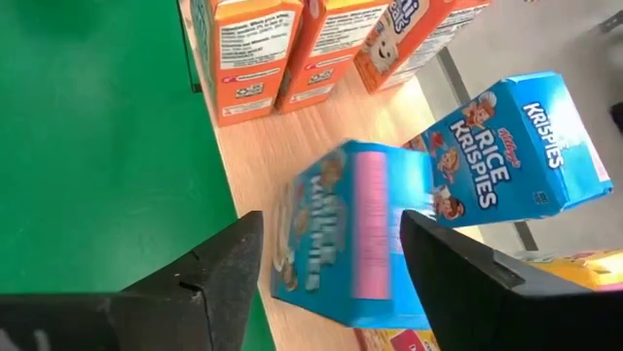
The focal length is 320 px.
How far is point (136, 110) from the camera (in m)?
0.37
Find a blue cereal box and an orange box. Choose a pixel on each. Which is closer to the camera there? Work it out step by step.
Blue cereal box: at (518, 166), depth ≈ 16.9 cm
Orange box: at (245, 28), depth ≈ 14.3 cm
Comparison: 14.3 < 16.9
Answer: orange box
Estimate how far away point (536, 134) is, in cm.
15.8
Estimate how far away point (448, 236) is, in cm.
8.5
